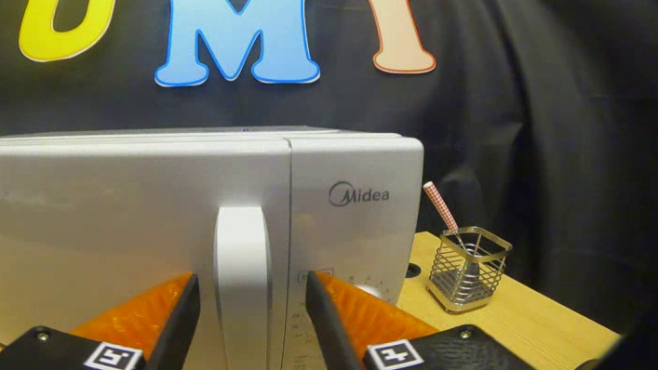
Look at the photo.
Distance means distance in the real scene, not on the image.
The distance from the spot at pixel (423,37) to the spot at pixel (29,245) is 0.81 m.
distance from the closed white box-shaped microwave at (99,229) to the vertical white handle at (242,294) is roughly 0.08 m
Comparing the spot at pixel (437,19) with the closed white box-shaped microwave at (99,229), the object at greater depth is the spot at pixel (437,19).
In camera coordinates, the vertical white handle at (242,294) has a depth of 0.11 m.
The direct distance between the spot at pixel (43,335) and the spot at pixel (437,19) works out to 0.89 m.
As the crow flies, the spot at pixel (114,178) to the spot at pixel (434,335) is 0.15 m.
